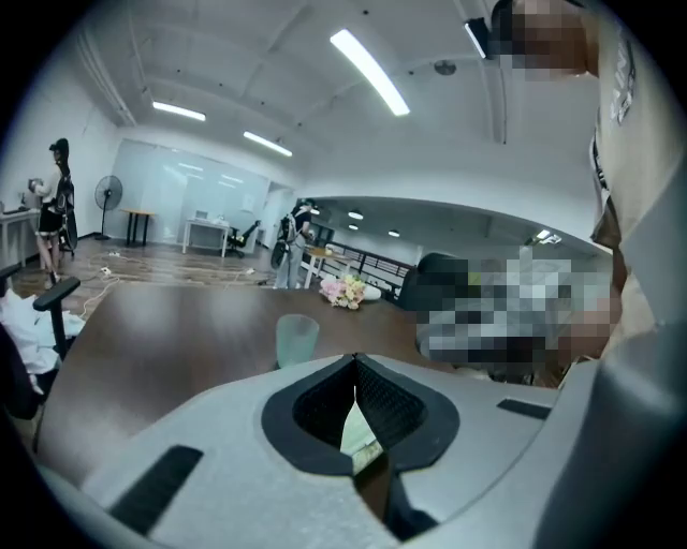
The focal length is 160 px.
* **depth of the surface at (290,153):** 11 feet.
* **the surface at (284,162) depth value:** 14 feet.
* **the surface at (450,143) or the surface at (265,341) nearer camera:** The surface at (265,341).
